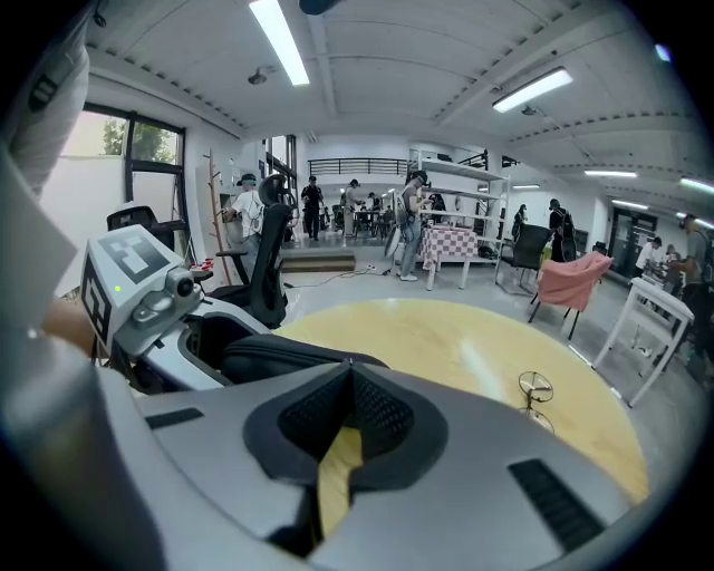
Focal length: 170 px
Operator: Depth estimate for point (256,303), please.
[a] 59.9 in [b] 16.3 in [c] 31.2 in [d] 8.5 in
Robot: c
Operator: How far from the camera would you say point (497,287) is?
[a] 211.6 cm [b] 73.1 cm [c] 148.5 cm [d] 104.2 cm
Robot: a
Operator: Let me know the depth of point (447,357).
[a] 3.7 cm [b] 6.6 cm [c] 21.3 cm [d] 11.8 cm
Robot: c
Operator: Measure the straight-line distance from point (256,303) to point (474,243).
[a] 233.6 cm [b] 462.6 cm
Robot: a
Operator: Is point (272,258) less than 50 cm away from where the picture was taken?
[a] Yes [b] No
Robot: b
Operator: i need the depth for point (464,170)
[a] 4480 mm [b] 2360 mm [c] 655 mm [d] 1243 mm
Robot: b
